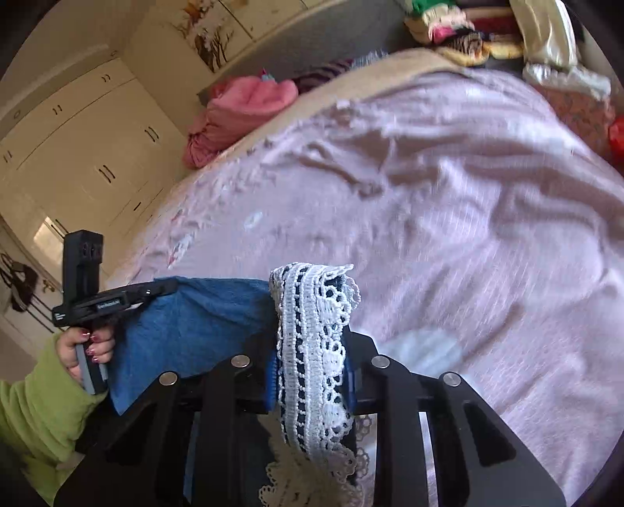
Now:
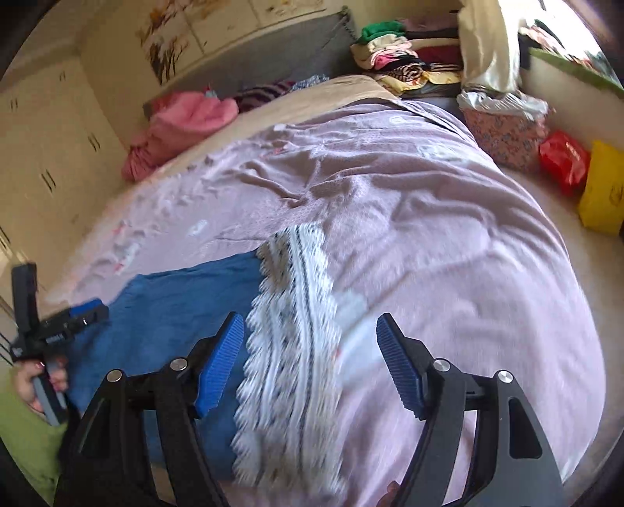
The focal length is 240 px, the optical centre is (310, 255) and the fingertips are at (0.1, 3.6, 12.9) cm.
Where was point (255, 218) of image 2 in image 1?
[319, 210]
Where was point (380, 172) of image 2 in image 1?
[473, 155]
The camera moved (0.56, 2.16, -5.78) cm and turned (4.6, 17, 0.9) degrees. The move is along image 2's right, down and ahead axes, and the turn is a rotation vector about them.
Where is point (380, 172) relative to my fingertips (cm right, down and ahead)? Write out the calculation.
In image 1: (473, 155)
Lens distortion: too large to triangulate
Estimated depth ≈ 25.0 cm
Right of the camera ≈ 7.9 cm
Down from the camera ≈ -9.3 cm
From the fingertips = (right, down, depth) − fingertips = (7.9, -9.3, 25.0) − (0.1, 3.6, 12.9) = (7.8, -12.9, 12.1) cm
Between the fingers? no
